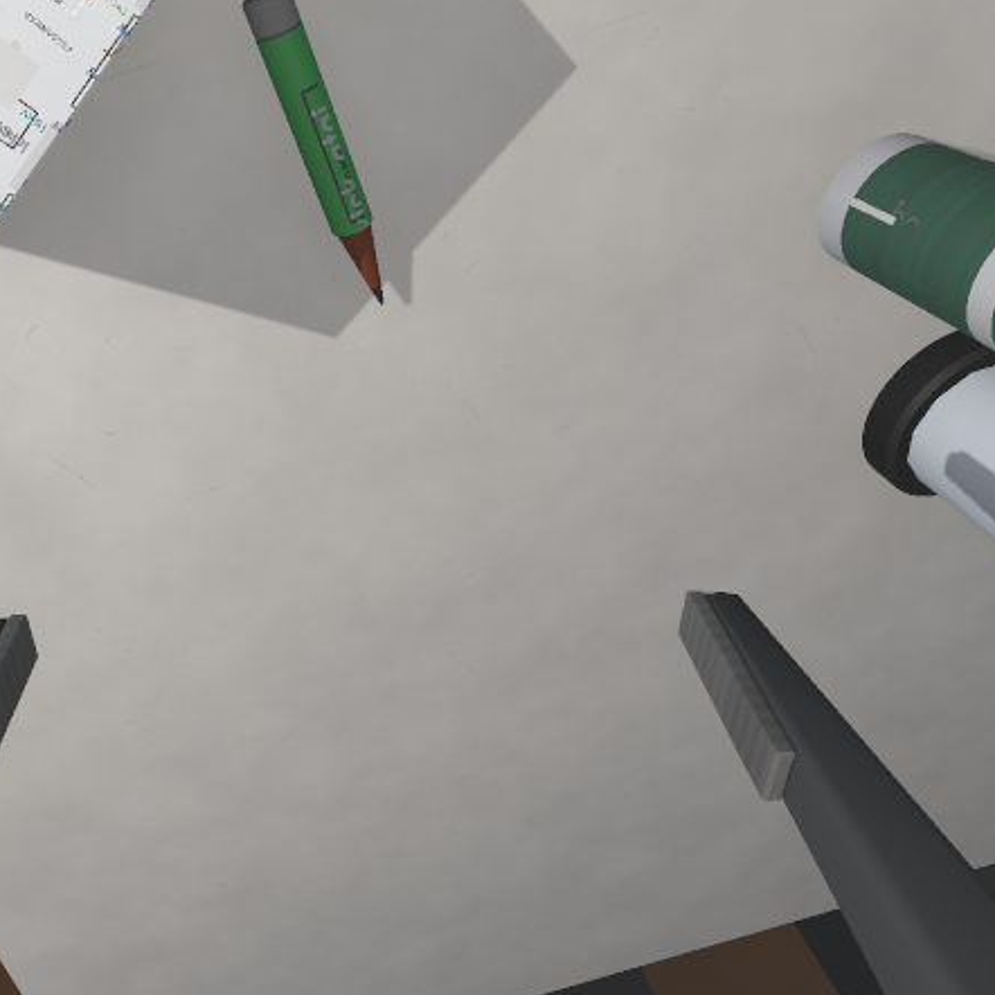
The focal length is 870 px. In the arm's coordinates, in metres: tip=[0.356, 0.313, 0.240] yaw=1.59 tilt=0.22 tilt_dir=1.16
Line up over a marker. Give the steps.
Marker: pixel (314, 124)
Where the gripper would land: (220, 177)
Error right in the image ~ 0.030 m
Error up in the image ~ 0.018 m
Image right, in the arm's axes = (cos(yaw), sin(yaw)) = (cos(1.59), sin(1.59)) = (-0.019, 1.000)
Image up, in the arm's axes = (-sin(yaw), cos(yaw)) = (-1.000, -0.019)
Move = error right * image right + error up * image up = 0.030 * (-0.019, 1.000) + 0.018 * (-1.000, -0.019) = (-0.019, 0.030) m
Goal = tip + move = (0.356, 0.313) + (-0.019, 0.030) = (0.337, 0.343) m
Distance to move = sqrt((-0.019)**2 + 0.030**2) = 0.036 m
Lined up before the move (within 0.02 m)? 0.036 >= 0.02, so no
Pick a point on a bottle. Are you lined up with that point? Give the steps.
Bottle: pixel (971, 248)
Where the gripper would land: (220, 177)
Error right in the image ~ 0.244 m
Error up in the image ~ -0.023 m
Image right, in the arm's axes = (cos(yaw), sin(yaw)) = (cos(1.59), sin(1.59)) = (-0.019, 1.000)
Image up, in the arm's axes = (-sin(yaw), cos(yaw)) = (-1.000, -0.019)
Move = error right * image right + error up * image up = 0.244 * (-0.019, 1.000) + (-0.023) * (-1.000, -0.019) = (0.018, 0.244) m
Goal = tip + move = (0.356, 0.313) + (0.018, 0.244) = (0.374, 0.557) m
Distance to move = sqrt(0.018**2 + 0.244**2) = 0.245 m
Lined up (within 0.02 m)? 0.245 >= 0.02, so no
